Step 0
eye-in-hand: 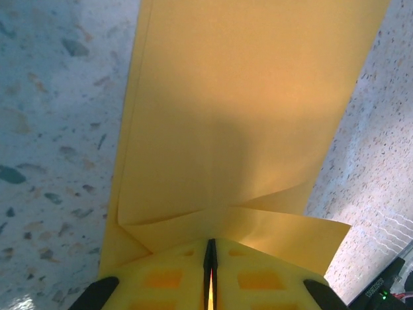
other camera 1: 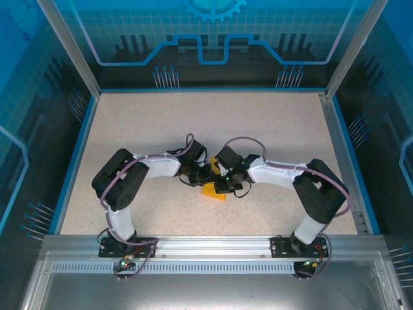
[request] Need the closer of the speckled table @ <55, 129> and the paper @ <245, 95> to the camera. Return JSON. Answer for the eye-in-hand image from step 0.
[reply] {"result": "speckled table"}
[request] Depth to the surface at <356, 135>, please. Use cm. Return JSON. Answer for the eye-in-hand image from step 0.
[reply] {"result_cm": 13.1}
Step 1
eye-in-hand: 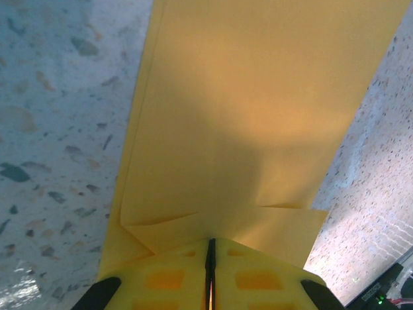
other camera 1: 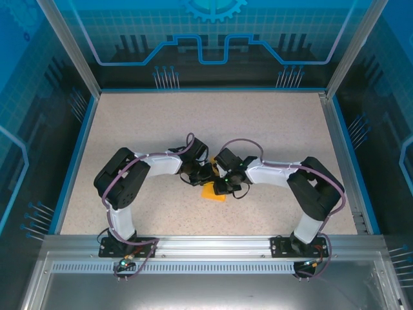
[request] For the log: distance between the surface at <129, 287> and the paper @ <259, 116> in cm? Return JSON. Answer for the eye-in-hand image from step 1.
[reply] {"result_cm": 5.8}
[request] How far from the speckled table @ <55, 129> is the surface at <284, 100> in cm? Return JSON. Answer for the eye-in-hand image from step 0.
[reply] {"result_cm": 6.8}
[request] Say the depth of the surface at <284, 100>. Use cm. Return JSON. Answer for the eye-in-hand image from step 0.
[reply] {"result_cm": 8.6}
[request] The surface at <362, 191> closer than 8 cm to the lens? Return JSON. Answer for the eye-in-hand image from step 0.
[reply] {"result": false}
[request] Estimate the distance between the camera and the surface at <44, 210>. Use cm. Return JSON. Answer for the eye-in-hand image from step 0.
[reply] {"result_cm": 5.4}
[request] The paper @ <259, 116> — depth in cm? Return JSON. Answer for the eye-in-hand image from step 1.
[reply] {"result_cm": 7.8}
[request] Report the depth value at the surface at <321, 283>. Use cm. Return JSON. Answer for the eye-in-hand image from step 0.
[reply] {"result_cm": 6.1}
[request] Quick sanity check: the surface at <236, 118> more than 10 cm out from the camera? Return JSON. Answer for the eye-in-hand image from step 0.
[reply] {"result": false}
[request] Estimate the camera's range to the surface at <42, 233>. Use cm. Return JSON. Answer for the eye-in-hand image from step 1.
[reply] {"result_cm": 5.6}
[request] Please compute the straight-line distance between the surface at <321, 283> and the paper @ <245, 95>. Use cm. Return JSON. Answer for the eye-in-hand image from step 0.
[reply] {"result_cm": 5.3}
